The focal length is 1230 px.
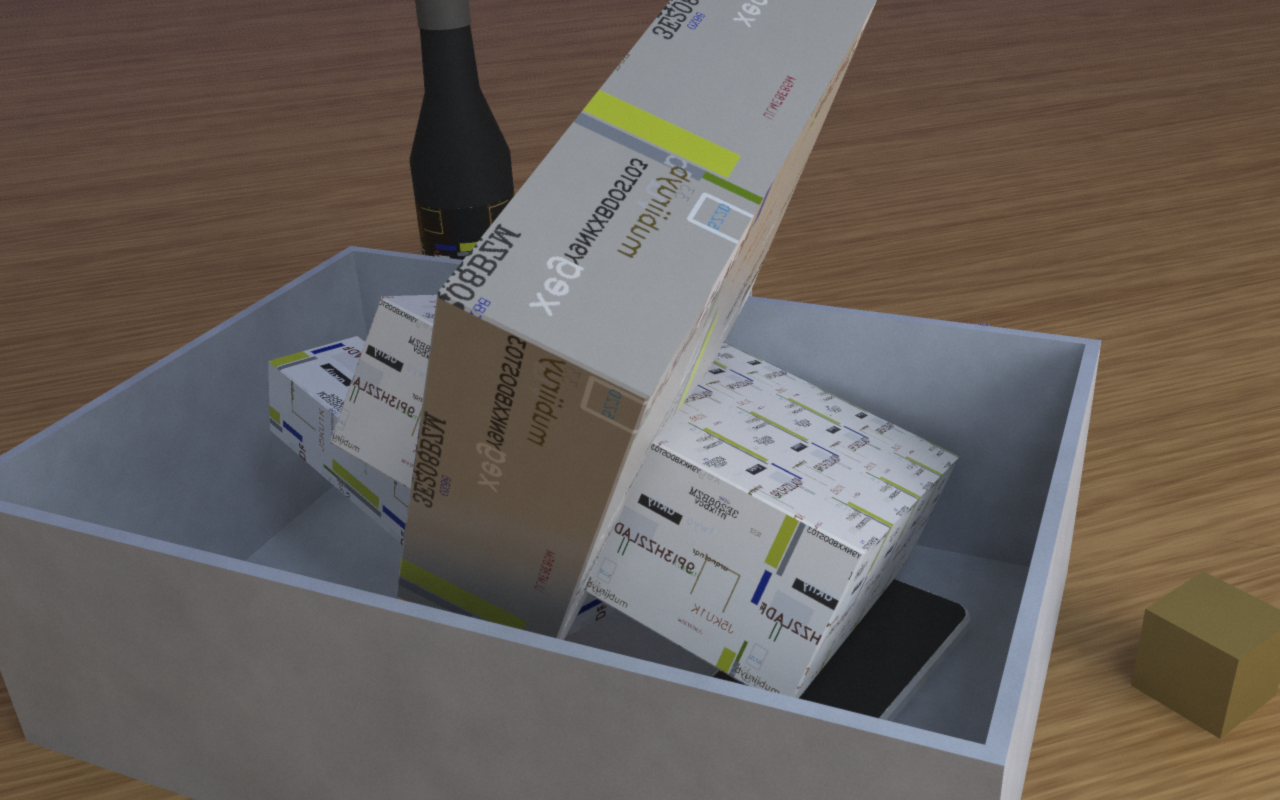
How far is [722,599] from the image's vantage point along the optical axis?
14.89 inches

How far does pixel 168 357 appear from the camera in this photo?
54.3 centimetres

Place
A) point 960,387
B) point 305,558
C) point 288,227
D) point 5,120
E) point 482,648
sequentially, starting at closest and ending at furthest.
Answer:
point 482,648 → point 960,387 → point 305,558 → point 288,227 → point 5,120

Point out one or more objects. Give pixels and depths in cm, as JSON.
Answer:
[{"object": "box", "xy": [608, 300], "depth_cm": 30.8}]

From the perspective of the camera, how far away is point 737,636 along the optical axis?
0.38 meters

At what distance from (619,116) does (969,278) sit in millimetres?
584

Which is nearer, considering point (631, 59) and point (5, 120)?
point (631, 59)

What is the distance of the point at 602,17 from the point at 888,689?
1.46 m

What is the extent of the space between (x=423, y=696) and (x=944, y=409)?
279mm

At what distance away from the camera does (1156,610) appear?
19.08 inches

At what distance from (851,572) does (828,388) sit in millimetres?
220

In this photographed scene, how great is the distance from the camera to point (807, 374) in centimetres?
57.4

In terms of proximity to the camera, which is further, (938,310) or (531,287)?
(938,310)

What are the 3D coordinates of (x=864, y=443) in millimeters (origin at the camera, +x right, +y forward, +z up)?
(91, 498, -18)

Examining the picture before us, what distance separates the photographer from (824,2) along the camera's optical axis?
411 mm

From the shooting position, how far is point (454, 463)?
34.4cm

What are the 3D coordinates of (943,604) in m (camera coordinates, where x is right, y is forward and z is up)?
(0.133, 0.539, -0.090)

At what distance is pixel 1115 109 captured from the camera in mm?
1245
